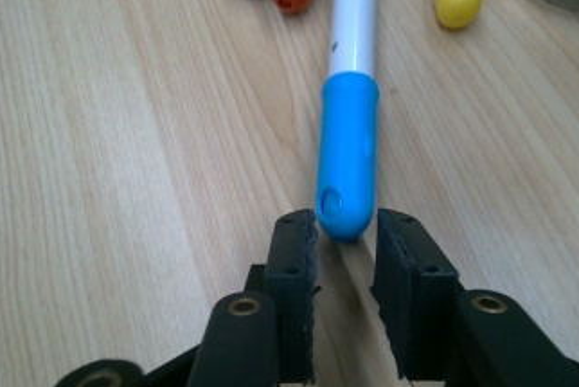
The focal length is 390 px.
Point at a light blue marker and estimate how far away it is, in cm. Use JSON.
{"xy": [346, 152], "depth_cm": 9.5}
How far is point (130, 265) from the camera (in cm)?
11.4
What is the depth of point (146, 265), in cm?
11.4
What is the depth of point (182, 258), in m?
0.114
